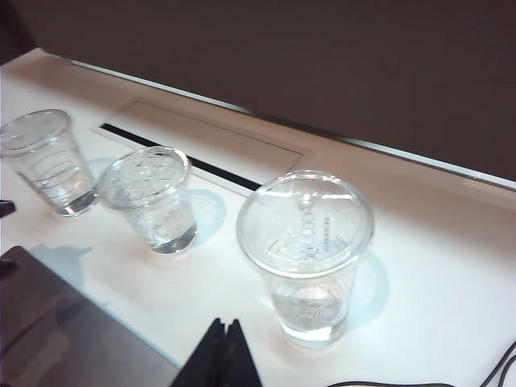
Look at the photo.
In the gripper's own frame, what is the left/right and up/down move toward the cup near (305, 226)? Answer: right: 3.5 centimetres and down: 7.1 centimetres
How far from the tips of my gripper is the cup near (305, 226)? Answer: ~16.3 centimetres
